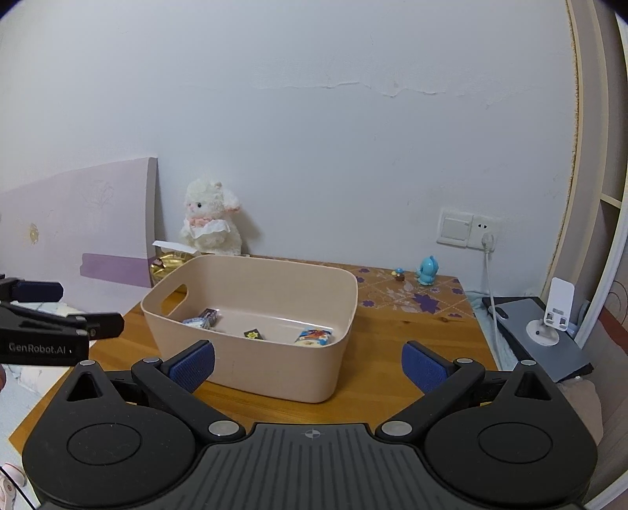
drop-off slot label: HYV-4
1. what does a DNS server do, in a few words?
Translates domain names into IP addresses.
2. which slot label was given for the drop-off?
The drop-off slot label is HYV-4.
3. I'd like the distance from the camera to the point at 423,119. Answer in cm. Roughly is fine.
58 cm
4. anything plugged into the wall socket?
Yes, a white plug and cable.
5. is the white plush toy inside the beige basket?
No, the plush toy is behind the basket, by the wall.
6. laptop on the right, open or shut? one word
Shut
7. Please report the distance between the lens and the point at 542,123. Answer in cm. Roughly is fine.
50 cm
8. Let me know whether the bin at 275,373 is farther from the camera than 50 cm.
no
